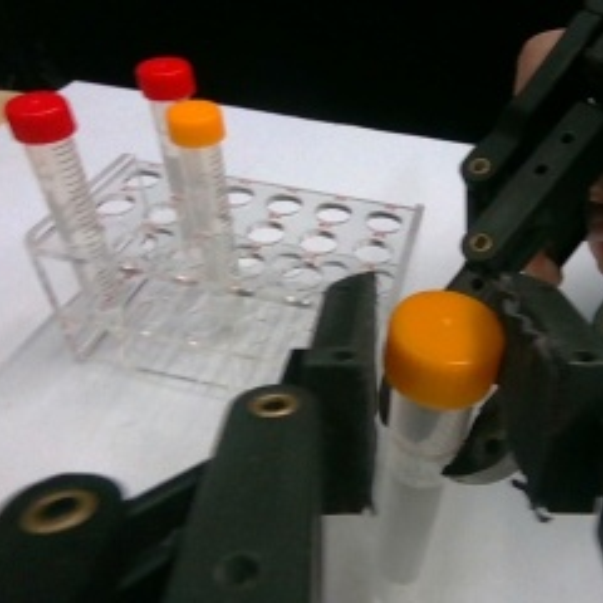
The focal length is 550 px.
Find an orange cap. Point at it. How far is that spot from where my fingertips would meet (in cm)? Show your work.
Where the fingertips would meet: at (436, 333), depth ≈ 11.2 cm
Orange cap: at (443, 332), depth ≈ 9.1 cm
Forward = object depth - fingertip depth = 9.1 - 11.2 = -2.1 cm
Right of the fingertips ≈ -0.1 cm
Down from the fingertips ≈ -0.1 cm
Total distance = √(forward² + right² + down²) = √((-2.1)² + (-0.1)² + (-0.1)²) = 2.1 cm
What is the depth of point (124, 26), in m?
1.082
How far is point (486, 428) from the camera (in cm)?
11.1
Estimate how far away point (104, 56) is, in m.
1.161
